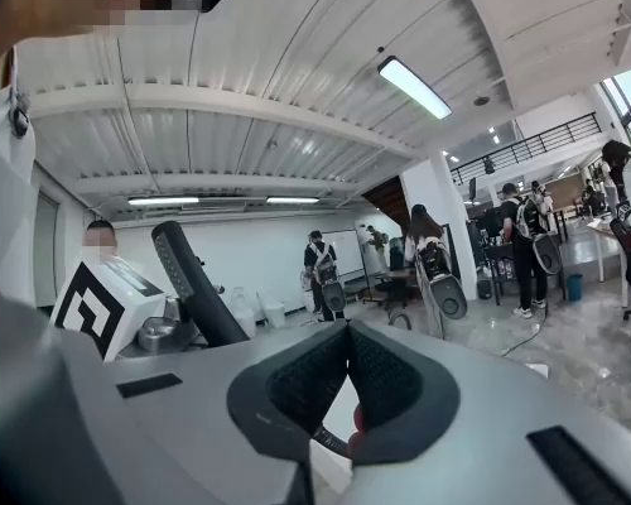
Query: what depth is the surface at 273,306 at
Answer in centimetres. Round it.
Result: about 409 centimetres
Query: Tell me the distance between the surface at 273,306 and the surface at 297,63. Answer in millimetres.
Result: about 4044 millimetres
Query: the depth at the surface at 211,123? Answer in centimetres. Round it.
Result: about 172 centimetres
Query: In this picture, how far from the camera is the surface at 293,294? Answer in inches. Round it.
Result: about 188 inches
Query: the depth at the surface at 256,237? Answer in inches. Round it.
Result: about 177 inches
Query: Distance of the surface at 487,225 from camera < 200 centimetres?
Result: no
